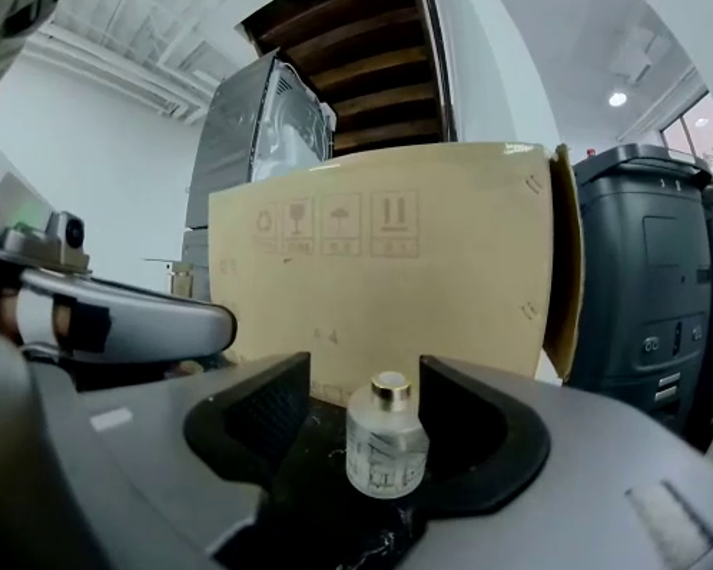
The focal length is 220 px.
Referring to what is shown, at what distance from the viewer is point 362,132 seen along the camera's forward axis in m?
1.540

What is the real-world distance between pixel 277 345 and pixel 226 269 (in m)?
0.146

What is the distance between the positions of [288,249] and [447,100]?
186.6 centimetres

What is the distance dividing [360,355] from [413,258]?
12.6cm

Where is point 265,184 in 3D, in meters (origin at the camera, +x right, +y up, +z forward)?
(-0.125, 0.133, 0.259)

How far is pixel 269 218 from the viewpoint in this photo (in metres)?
0.263

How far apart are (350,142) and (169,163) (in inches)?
76.79

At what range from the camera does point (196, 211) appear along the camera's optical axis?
0.785 metres

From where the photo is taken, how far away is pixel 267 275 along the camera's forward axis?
0.281 m

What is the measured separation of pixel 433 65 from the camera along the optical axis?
0.908 metres

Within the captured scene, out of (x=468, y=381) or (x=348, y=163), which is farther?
(x=348, y=163)

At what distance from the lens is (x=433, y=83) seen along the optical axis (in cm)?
102.7

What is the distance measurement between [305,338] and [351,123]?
1.845m

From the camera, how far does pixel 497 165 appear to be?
16.0 cm

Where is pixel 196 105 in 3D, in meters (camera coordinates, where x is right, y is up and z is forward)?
(-1.601, 1.683, 1.391)

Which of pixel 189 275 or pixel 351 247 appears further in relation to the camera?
pixel 189 275

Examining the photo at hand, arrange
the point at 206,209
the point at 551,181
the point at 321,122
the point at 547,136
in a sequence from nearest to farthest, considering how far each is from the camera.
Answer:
the point at 551,181 < the point at 547,136 < the point at 206,209 < the point at 321,122

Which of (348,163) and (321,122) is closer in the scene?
(348,163)

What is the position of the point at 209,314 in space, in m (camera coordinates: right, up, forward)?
(-0.072, -0.016, 0.096)

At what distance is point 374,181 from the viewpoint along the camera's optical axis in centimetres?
20.2

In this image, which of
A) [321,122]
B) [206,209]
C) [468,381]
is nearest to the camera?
[468,381]

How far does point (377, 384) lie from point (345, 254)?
13.4 centimetres

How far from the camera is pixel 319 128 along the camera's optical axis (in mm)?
926
